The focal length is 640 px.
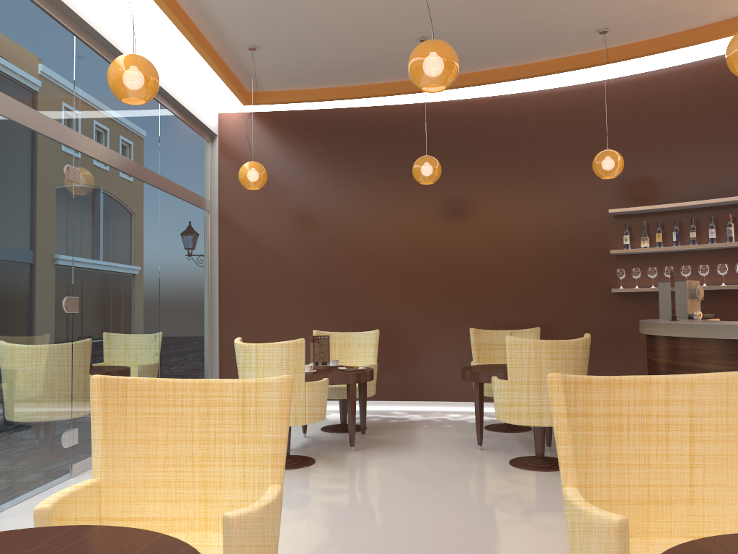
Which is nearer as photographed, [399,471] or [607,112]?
[399,471]

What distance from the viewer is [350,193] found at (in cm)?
808

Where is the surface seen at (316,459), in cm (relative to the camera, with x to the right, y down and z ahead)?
(-44, 151, 529)

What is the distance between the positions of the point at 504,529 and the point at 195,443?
202 centimetres

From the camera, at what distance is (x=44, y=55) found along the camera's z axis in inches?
179

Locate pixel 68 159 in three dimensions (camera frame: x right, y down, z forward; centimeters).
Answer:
(-228, -89, 484)

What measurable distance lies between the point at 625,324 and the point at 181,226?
5.06 meters

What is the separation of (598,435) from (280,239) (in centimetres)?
638

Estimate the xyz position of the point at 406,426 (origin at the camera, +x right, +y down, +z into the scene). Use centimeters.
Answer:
(40, 157, 669)

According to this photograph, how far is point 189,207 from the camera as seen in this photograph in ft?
24.4

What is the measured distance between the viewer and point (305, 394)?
4.92 m

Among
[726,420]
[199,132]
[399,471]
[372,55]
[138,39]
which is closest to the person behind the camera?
[726,420]

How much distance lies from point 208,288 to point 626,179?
5123 mm

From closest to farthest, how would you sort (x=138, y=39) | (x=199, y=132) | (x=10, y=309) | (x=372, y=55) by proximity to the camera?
(x=10, y=309) → (x=138, y=39) → (x=372, y=55) → (x=199, y=132)

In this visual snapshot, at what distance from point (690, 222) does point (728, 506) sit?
537 cm

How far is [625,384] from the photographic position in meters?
2.20

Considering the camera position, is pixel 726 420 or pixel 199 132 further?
pixel 199 132

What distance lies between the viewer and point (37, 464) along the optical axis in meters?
4.38

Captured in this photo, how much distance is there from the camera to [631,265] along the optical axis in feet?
23.2

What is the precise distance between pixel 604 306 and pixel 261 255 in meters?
4.18

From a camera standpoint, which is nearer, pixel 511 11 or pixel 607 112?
pixel 511 11

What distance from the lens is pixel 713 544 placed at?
1460 millimetres

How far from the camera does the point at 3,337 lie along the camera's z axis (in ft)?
13.3
